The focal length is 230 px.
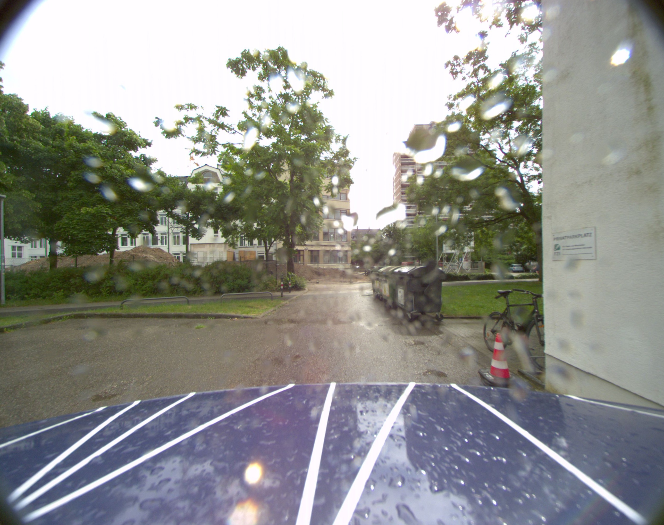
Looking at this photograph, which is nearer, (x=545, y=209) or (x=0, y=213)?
(x=545, y=209)

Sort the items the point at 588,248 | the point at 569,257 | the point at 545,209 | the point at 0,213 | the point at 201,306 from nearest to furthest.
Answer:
the point at 588,248 < the point at 569,257 < the point at 545,209 < the point at 201,306 < the point at 0,213

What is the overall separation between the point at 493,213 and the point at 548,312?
1775 centimetres

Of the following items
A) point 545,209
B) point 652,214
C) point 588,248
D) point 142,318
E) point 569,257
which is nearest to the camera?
point 652,214

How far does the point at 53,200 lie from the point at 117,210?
3513mm

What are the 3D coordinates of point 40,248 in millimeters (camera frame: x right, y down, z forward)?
(-61540, -2933, 49906)

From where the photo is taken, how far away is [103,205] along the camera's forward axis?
474 inches

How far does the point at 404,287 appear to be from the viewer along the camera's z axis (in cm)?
601

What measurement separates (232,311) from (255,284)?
6023 millimetres

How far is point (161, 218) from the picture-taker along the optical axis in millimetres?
13618

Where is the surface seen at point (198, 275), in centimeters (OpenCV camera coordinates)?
(-738, 73, 1302)

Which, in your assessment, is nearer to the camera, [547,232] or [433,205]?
[547,232]

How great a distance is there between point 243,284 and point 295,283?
9.76 ft

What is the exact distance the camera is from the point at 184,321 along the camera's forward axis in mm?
6694

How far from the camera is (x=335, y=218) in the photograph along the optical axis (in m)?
45.6

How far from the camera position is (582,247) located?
208cm

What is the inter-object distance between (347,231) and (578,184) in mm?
44109

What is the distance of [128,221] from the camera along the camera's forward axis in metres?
12.3

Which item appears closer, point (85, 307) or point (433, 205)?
point (85, 307)

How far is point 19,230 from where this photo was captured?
440 inches

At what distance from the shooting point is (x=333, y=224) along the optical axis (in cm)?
4449

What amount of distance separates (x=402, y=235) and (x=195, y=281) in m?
48.5

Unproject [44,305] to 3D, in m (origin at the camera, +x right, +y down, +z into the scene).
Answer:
(-12.37, 1.87, 10.16)
